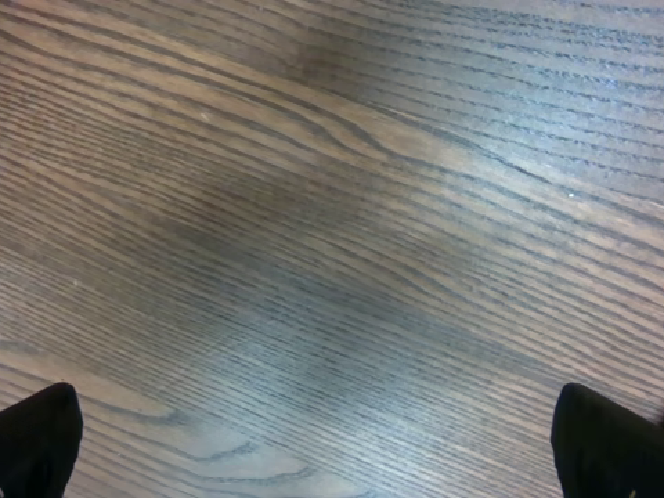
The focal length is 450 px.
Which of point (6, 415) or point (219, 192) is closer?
point (6, 415)

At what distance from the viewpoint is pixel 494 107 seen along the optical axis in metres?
0.17

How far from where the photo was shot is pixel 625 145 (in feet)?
0.55

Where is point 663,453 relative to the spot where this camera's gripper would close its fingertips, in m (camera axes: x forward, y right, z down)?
(-0.028, 0.054, -0.004)

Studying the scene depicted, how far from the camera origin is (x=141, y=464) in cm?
22.5

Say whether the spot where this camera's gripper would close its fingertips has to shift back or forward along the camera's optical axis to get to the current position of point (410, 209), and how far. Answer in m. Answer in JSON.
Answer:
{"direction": "forward", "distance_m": 0.085}

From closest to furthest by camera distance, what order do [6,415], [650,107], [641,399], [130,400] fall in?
[6,415]
[650,107]
[641,399]
[130,400]

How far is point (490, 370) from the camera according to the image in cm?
19.1

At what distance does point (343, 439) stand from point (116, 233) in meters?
0.14

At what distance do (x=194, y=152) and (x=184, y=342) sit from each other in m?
0.09

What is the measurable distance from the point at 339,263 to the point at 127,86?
0.12m

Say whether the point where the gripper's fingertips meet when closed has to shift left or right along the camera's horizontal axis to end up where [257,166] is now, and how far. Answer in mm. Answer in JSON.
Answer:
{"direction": "left", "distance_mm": 25}

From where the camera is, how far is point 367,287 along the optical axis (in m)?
0.19

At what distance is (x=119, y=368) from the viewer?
213 mm

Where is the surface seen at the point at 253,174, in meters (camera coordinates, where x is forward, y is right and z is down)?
(0.184, -0.032, -0.031)

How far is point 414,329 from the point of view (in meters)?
0.19

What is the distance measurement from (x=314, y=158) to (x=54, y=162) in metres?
0.12

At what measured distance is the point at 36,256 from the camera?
204mm

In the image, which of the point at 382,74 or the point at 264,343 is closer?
the point at 382,74

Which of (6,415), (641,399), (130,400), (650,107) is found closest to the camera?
(6,415)

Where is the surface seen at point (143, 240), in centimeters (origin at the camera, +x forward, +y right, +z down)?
(19.6, -8.4, -0.4)

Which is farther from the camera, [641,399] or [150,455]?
[150,455]

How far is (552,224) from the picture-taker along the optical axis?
175 mm

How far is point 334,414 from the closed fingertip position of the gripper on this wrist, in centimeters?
11.7

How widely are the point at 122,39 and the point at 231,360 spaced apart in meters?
0.14

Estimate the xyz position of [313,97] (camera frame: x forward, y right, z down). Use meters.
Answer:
(0.175, -0.007, -0.059)

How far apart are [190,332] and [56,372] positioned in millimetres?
79
